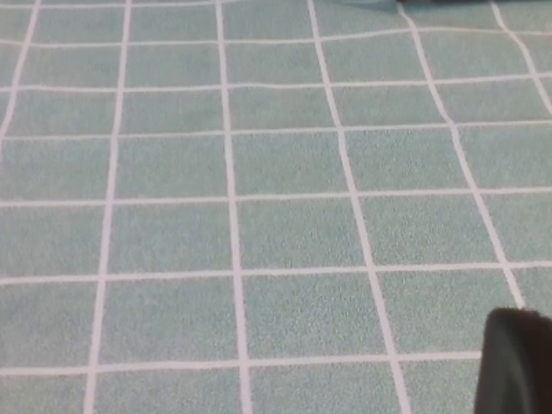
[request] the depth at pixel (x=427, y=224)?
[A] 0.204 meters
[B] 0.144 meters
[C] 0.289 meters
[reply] [C]
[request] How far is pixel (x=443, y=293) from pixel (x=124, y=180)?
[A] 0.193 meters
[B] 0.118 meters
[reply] [B]
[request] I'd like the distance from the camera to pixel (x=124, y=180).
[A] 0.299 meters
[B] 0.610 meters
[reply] [A]
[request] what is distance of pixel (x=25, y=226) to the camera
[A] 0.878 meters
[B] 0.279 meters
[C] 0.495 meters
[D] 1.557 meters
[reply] [B]
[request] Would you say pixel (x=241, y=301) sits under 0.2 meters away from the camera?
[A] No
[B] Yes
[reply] [A]
